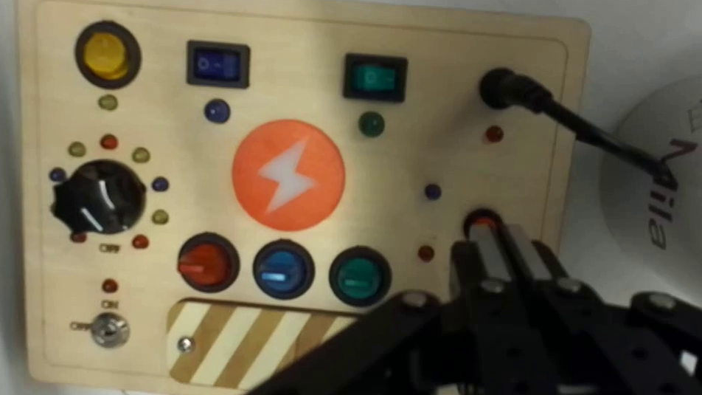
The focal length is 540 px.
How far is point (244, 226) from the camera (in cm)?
19.5
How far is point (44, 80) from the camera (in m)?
0.188
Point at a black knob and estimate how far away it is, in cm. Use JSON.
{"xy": [98, 206], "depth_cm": 18.1}
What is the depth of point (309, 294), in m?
0.198
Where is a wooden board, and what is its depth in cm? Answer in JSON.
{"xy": [504, 176], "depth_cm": 18.8}
